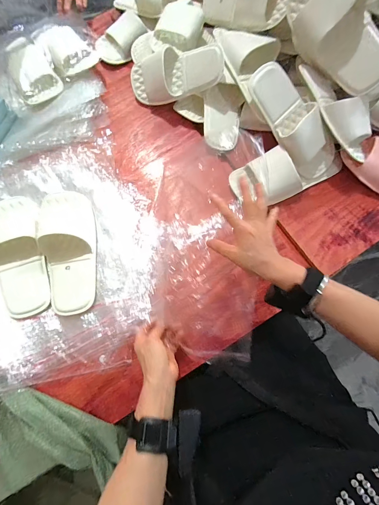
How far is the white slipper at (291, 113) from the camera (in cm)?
50.0
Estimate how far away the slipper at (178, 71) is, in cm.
55.6
